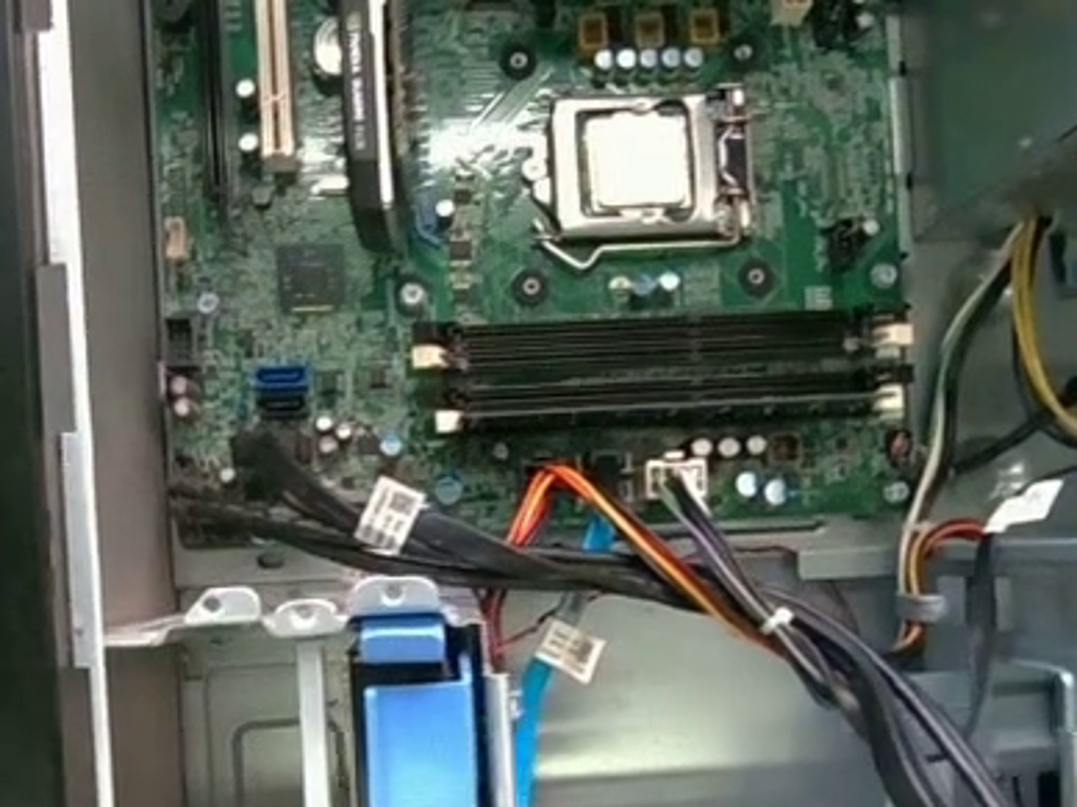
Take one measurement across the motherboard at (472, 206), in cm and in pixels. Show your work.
Real span ≈ 24.2 cm
Edges: (161, 209), (897, 202)
Apparent span = √((897 − 161)² + (209 − 202)²) = 736 px
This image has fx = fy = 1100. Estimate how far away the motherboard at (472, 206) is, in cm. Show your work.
Distance from the camera = focal length × real span ÷ apparent span = 1100 × 24.2 ÷ 736 = 36.2 cm
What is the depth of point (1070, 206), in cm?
34.3
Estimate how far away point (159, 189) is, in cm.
35.3
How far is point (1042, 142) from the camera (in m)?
0.292
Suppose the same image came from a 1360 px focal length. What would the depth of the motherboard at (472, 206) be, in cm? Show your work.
Distance from the camera = focal length × real span ÷ apparent span = 1360 × 24.2 ÷ 736 = 44.7 cm
